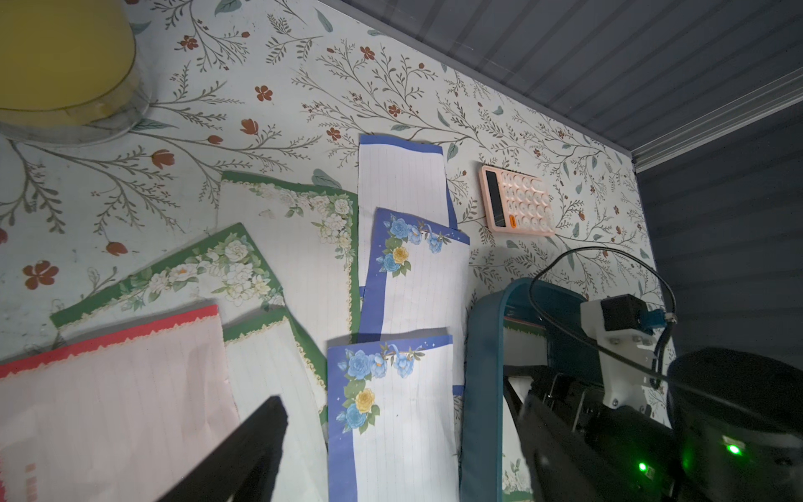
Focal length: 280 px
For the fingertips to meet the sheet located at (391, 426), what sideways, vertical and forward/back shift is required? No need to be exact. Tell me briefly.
Move the gripper 9 mm left, 159 mm down and 98 mm forward.
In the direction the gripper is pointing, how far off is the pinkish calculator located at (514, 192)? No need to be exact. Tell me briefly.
The pinkish calculator located at (514, 192): 321 mm.
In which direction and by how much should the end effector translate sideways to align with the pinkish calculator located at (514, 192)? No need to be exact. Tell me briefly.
My estimate is 158 mm right.
